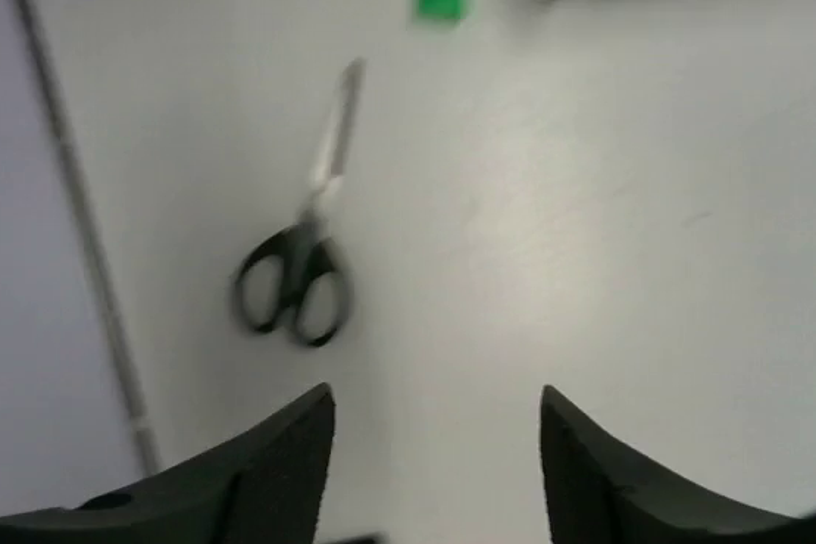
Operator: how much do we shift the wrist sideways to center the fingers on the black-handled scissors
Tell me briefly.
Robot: For the black-handled scissors: 0.079 metres to the left.
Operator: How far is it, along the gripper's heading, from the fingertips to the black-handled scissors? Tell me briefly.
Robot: About 0.149 metres.
